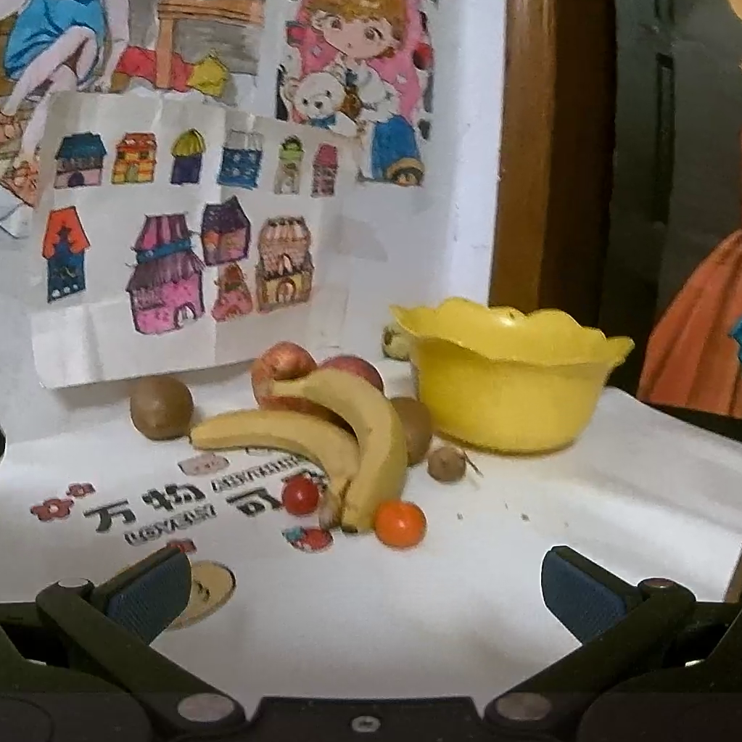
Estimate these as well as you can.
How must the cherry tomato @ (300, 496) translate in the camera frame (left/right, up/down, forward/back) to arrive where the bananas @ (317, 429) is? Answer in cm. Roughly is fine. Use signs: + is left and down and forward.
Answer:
[-1, -4, 7]
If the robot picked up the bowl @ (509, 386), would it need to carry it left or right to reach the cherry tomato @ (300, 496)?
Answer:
left
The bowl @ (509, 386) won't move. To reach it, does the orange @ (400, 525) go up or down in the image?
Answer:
up
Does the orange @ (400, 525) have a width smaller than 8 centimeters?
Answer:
yes
